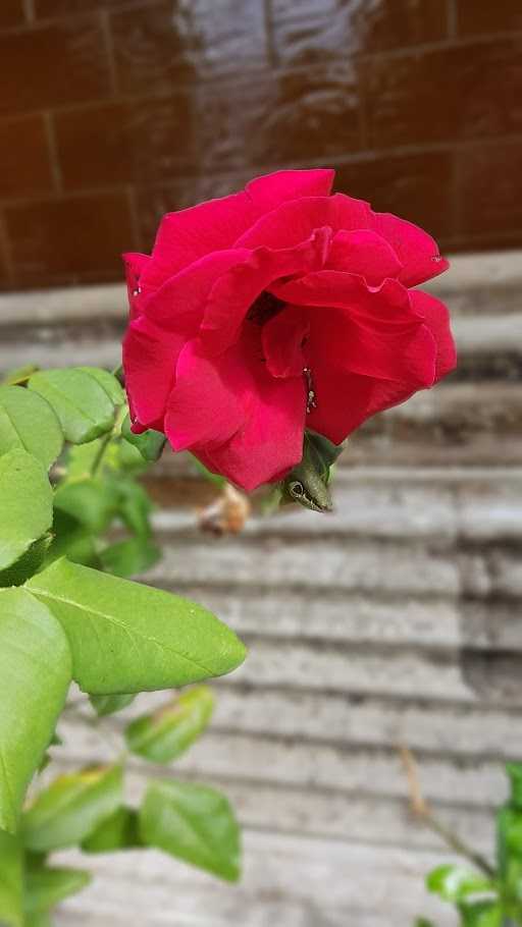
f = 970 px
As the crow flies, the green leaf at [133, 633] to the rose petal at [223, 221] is 117 mm.
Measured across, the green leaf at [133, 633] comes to 32 mm.
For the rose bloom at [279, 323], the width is 93 mm.
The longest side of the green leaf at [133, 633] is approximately 63 mm.
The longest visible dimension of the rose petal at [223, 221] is 59 mm.
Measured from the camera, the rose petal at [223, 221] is 265 mm away.
